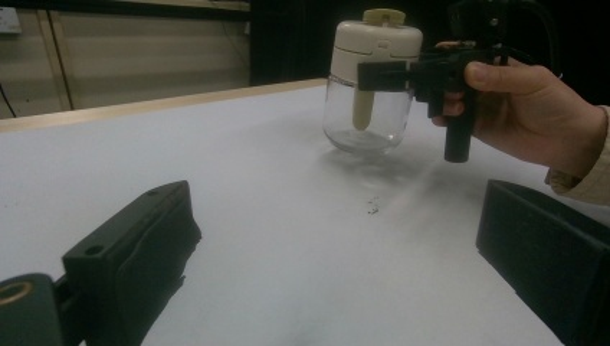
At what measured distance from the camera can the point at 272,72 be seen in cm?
162.0

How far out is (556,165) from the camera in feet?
0.874

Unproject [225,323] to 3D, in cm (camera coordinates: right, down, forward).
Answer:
(-4.3, 8.0, 16.6)

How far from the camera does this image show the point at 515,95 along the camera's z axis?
0.249 meters

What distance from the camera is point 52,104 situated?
4.100 ft

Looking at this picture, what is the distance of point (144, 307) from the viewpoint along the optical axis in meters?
0.066

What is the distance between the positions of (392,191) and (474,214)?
0.077m

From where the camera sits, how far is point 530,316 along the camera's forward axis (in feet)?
0.636

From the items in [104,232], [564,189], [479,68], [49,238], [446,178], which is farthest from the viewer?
[446,178]

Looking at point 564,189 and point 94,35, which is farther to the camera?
point 94,35

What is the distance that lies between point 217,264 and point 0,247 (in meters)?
0.133

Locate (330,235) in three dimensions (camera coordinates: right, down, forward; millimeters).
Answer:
(19, 48, 239)

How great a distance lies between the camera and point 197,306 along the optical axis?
17.3 centimetres

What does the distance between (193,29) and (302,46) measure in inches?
22.42

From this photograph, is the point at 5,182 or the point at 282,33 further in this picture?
the point at 282,33

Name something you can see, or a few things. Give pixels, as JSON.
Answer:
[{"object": "clear-bodied jar", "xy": [363, 116]}]

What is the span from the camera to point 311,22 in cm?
130.6

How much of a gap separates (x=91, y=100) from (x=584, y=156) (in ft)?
5.296
